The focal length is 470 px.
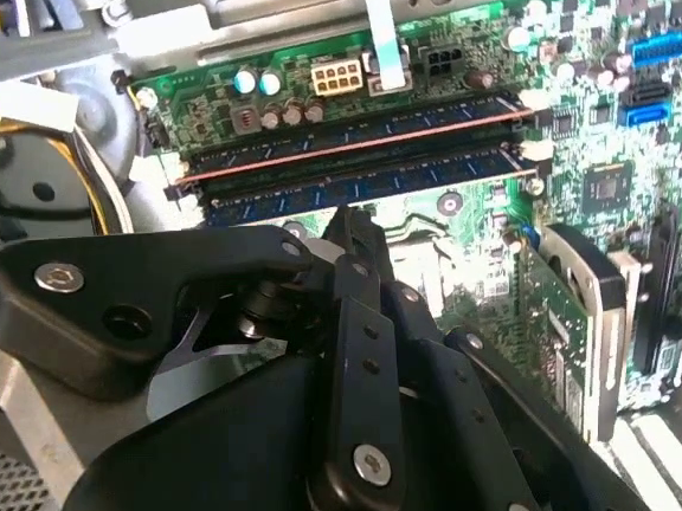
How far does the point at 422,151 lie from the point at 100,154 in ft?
0.48

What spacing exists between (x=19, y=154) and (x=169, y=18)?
0.10 metres

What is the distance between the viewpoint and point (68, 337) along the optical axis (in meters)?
0.06

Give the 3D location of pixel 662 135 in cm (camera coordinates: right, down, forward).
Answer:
(13.9, -5.2, 20.0)

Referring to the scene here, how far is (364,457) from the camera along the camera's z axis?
6.3 cm

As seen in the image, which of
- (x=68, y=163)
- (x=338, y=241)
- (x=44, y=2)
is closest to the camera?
(x=338, y=241)

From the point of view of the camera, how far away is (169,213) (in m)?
0.23

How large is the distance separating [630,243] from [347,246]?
0.17 metres

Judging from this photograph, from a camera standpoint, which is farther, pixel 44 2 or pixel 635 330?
pixel 635 330

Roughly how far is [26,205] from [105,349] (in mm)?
208

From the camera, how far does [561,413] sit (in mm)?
213

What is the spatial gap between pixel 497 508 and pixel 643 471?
0.856 feet

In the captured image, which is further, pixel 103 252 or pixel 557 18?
pixel 557 18

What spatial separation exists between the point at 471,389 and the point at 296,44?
15.6cm

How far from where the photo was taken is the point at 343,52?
7.23 inches

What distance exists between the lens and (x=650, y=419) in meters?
0.29

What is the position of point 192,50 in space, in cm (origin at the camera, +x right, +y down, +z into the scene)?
(-6.1, -8.5, 19.1)

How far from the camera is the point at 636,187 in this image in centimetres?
21.5

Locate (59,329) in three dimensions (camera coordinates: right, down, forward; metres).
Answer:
(-0.038, 0.010, 0.062)

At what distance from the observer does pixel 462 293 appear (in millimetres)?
244

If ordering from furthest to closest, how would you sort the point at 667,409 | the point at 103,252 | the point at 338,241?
the point at 667,409
the point at 338,241
the point at 103,252

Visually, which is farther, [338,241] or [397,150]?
[397,150]

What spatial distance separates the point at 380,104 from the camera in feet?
0.64
